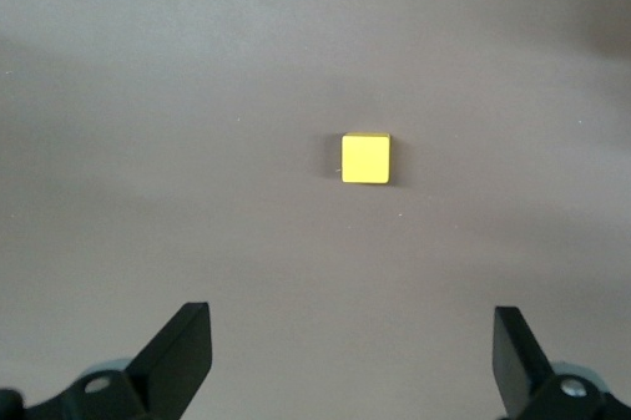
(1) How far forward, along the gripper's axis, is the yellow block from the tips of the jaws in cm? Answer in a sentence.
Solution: In the gripper's forward direction, the gap from the tips to the yellow block measures 37.8 centimetres.
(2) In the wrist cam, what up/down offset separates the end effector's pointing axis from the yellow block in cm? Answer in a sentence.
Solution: Aligning the fingers with the yellow block, as seen in the wrist camera, takes a vertical move of 0.8 centimetres up.
